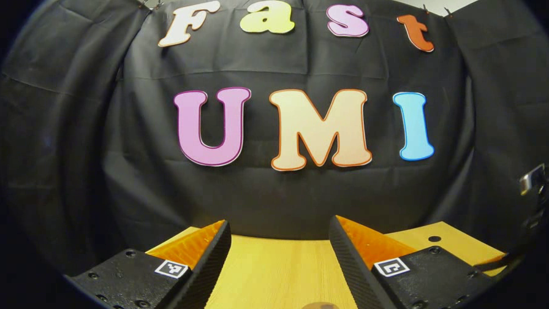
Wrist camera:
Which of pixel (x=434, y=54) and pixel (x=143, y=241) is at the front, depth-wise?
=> pixel (x=434, y=54)
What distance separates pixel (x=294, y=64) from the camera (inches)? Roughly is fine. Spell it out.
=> twenty-four inches
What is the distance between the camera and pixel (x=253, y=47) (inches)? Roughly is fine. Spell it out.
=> twenty-five inches
